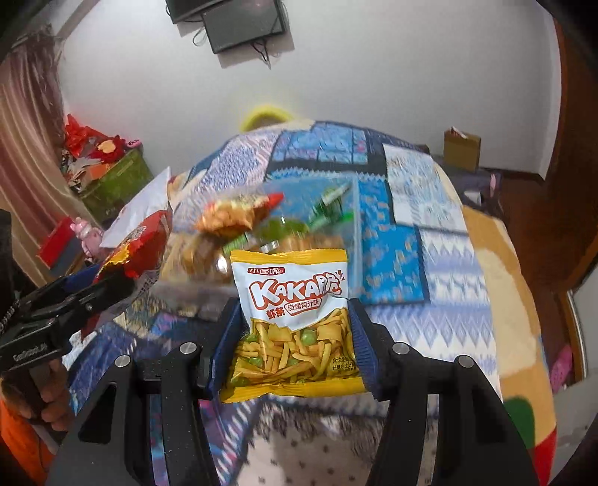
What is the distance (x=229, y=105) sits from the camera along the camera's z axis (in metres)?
1.139

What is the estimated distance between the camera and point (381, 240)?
0.892ft

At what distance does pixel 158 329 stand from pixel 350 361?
285 millimetres

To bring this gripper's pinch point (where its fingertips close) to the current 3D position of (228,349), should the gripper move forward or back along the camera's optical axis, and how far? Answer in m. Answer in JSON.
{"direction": "back", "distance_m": 0.045}

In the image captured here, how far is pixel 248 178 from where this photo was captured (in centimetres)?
44.3

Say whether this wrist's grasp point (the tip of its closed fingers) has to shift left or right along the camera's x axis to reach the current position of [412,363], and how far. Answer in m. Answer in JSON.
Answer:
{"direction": "right", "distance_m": 0.040}

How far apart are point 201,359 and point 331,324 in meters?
0.057

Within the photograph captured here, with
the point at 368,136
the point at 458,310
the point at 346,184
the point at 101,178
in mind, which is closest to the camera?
the point at 458,310

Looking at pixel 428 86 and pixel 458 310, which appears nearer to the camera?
pixel 458 310

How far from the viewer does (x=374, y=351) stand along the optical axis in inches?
2.86

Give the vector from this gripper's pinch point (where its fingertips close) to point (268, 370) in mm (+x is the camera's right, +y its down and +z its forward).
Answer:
(-11, 13, -44)

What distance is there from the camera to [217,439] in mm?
147

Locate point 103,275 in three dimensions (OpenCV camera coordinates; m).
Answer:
(-0.123, 0.018, 0.113)

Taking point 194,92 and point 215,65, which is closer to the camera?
point 215,65

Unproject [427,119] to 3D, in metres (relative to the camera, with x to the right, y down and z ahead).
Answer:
(0.784, -0.751, 1.022)

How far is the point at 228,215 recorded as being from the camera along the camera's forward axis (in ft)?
0.792

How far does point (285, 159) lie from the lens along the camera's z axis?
1.430ft

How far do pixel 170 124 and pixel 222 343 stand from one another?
64.36 inches

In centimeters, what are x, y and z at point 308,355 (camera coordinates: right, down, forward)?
(0.7, 4.5, 8.9)

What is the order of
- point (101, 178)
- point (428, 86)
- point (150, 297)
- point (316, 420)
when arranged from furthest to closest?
point (101, 178) > point (428, 86) > point (150, 297) > point (316, 420)

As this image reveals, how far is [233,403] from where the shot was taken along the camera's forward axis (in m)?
0.178

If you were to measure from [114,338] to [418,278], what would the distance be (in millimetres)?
441

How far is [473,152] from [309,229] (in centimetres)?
113.2

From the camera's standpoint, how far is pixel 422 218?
282 millimetres

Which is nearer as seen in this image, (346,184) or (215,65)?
(346,184)

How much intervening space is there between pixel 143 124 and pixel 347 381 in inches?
71.38

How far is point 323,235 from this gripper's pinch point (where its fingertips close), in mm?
133
